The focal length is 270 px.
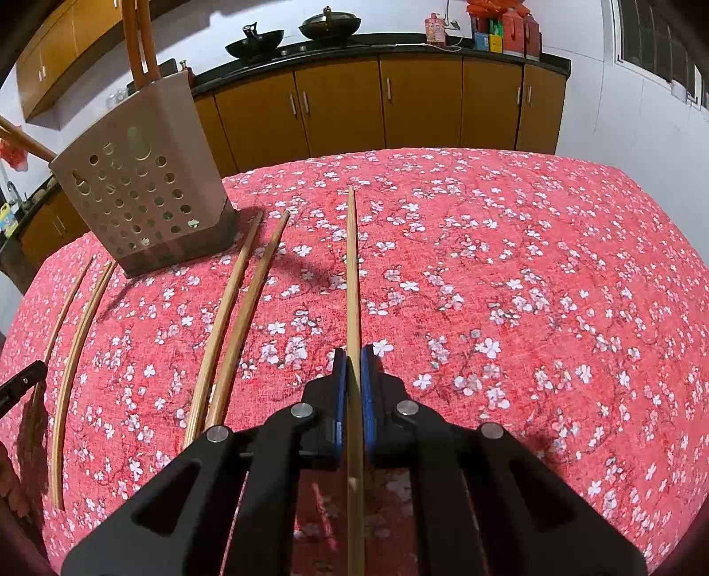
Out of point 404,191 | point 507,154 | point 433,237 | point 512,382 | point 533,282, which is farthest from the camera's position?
point 507,154

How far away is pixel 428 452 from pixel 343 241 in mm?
152

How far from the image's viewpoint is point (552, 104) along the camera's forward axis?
1.000 meters

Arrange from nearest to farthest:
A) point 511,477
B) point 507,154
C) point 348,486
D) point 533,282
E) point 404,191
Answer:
1. point 511,477
2. point 348,486
3. point 533,282
4. point 404,191
5. point 507,154

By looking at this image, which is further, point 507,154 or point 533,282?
point 507,154

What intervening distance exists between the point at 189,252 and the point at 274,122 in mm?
1149

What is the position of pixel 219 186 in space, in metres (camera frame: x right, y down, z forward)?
(-0.111, -0.084, 0.195)

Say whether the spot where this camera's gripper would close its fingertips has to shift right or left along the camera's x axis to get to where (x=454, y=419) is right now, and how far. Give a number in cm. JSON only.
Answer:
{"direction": "right", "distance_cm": 4.3}

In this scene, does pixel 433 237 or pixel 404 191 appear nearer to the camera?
pixel 433 237

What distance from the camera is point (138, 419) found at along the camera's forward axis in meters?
0.110

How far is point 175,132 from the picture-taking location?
0.123m

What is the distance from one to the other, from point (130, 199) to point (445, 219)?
0.242 meters

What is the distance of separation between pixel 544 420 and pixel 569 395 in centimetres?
2.1

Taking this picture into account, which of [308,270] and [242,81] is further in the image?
[242,81]

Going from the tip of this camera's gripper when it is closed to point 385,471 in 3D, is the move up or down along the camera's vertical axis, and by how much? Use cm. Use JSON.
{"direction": "down", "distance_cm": 3.9}

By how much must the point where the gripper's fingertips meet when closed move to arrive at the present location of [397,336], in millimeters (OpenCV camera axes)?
(21, -12, 7)

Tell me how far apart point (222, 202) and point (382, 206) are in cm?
13.3

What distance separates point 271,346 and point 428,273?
0.100 metres

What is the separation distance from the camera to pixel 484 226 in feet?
0.615

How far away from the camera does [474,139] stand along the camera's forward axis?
1.216 metres

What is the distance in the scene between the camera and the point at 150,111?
4.05 inches

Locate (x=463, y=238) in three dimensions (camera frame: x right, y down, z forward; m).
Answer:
(0.077, -0.035, 0.180)

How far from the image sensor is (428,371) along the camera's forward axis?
0.121 meters

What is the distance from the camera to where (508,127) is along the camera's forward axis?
45.18 inches

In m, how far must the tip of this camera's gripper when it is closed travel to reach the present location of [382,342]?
0.017

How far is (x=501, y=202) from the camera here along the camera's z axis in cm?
20.7

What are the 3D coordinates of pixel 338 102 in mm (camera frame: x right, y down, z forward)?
(-71, -835, 1025)
